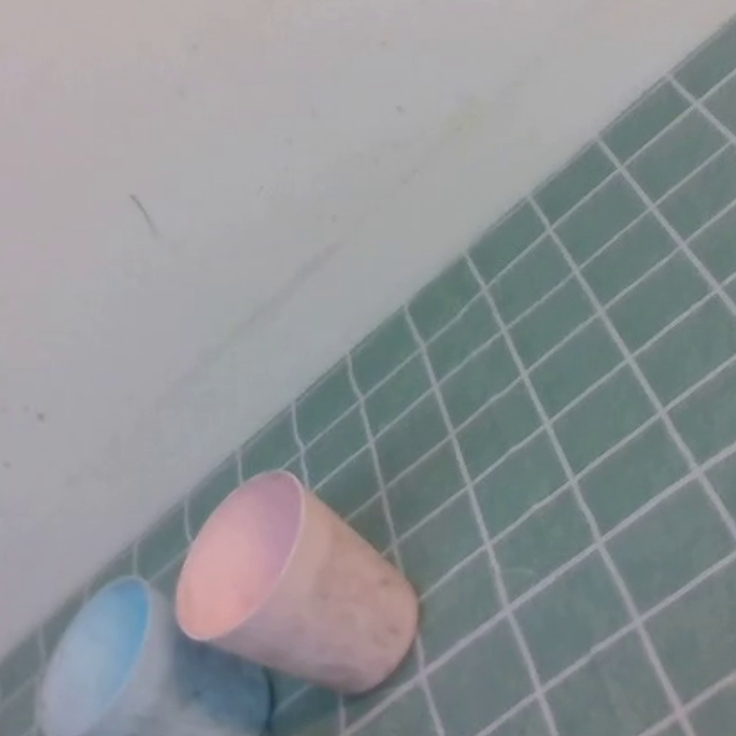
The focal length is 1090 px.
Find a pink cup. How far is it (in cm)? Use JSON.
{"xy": [293, 585], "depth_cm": 41.5}
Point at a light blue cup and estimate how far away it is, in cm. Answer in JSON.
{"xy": [143, 677], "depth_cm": 45.1}
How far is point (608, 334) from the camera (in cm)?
47.9
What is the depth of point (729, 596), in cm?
36.7
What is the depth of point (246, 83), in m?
0.535
